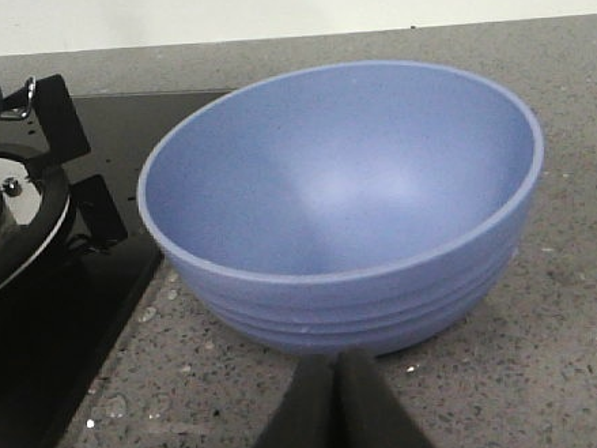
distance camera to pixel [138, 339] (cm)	29.2
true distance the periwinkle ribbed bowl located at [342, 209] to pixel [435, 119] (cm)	6.1
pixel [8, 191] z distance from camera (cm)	38.2
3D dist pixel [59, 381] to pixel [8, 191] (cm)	14.8
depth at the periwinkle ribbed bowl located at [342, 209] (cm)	31.7
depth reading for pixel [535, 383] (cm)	23.7
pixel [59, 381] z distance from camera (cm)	27.6
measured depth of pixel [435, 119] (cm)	29.4
